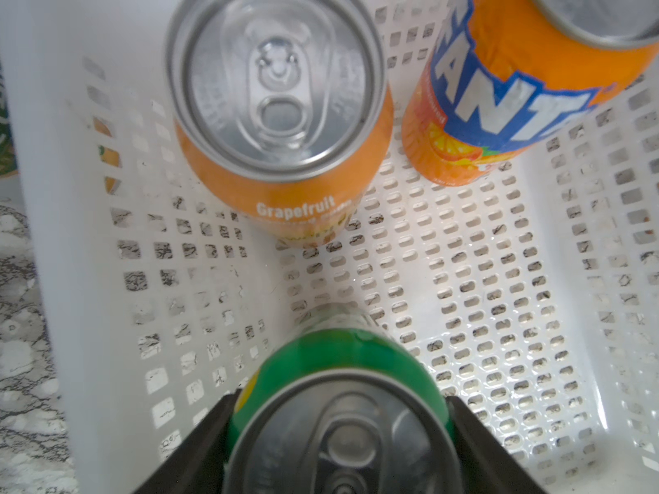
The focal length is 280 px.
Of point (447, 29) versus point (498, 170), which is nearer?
point (447, 29)

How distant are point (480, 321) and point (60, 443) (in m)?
0.274

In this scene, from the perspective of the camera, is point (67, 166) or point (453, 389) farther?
point (453, 389)

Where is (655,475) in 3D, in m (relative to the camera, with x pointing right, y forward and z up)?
(0.191, 0.153, -0.126)

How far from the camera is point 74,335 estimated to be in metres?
0.078

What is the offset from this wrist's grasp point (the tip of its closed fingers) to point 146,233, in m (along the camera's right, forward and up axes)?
(-0.072, 0.012, 0.057)

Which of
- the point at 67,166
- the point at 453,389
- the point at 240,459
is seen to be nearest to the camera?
the point at 240,459

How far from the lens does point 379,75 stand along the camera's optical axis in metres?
0.067

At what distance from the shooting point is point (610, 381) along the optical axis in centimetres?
16.6

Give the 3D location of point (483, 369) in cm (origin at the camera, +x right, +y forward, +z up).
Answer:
(10.1, 17.7, -7.5)

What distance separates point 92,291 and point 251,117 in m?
0.067

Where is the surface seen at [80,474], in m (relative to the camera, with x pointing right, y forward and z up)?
(-0.065, 0.073, -0.055)

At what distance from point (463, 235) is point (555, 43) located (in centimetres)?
12.2

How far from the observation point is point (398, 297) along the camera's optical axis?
0.594ft

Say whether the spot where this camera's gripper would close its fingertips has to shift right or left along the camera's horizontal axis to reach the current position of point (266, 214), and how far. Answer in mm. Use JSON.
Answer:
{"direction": "left", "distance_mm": 21}

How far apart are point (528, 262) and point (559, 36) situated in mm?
146

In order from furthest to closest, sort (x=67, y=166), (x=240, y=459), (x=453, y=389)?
(x=453, y=389) > (x=67, y=166) > (x=240, y=459)

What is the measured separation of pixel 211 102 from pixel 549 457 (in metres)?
0.257

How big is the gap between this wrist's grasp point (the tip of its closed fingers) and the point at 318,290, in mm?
90

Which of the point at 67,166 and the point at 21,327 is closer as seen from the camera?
the point at 67,166

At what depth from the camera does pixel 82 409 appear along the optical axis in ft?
0.247

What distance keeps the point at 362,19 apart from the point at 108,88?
96 millimetres

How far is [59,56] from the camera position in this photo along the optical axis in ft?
0.298

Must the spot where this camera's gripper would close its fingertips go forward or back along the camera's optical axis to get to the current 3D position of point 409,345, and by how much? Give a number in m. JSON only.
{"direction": "forward", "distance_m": 0.084}

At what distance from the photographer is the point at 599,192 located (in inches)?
5.77

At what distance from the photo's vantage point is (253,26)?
6.8 cm

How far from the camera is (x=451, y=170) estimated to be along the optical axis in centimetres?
14.6
